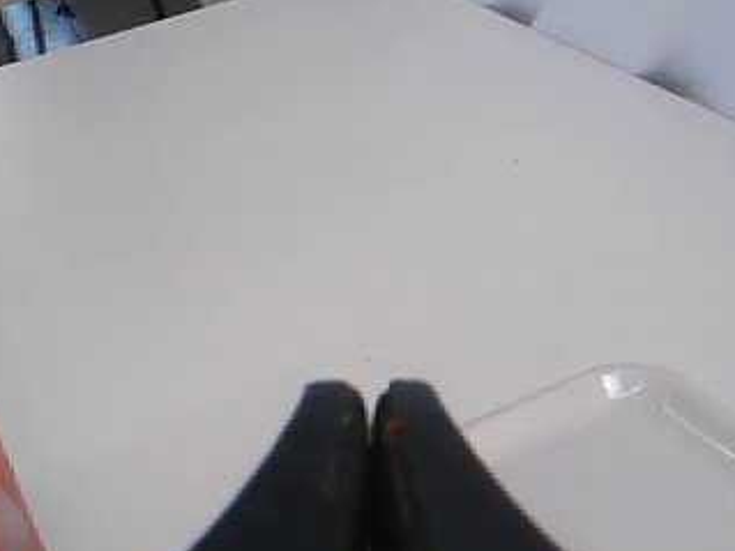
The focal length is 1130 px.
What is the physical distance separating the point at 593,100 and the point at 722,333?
26.2 centimetres

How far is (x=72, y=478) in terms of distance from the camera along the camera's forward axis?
19.22 inches

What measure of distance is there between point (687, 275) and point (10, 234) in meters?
0.399

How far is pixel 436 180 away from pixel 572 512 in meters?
0.279

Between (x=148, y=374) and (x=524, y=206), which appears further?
(x=524, y=206)

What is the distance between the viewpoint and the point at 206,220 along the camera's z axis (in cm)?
66.5

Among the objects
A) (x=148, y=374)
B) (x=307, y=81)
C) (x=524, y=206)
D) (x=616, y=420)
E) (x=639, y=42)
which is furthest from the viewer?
(x=307, y=81)

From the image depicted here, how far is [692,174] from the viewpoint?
0.626 m

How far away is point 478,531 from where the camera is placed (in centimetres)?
8.6

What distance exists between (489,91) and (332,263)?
0.742ft

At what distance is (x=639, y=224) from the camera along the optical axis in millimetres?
588

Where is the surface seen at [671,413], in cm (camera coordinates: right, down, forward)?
(12.2, 5.5, 46.2)

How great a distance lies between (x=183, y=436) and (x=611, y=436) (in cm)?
18.2

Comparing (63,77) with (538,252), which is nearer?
(538,252)

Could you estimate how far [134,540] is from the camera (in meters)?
0.450

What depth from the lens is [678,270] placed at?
0.549 m

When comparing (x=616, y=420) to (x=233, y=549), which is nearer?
(x=233, y=549)

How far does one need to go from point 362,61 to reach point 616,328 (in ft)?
1.294

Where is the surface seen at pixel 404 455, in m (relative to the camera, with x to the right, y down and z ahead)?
(0.003, 0.015, 0.099)

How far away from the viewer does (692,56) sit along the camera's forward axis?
690 mm

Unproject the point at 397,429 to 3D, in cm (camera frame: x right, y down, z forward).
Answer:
(0.3, 1.4, 10.4)

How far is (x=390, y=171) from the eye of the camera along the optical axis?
2.242 ft

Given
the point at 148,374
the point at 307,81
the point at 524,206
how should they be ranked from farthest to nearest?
the point at 307,81 > the point at 524,206 > the point at 148,374
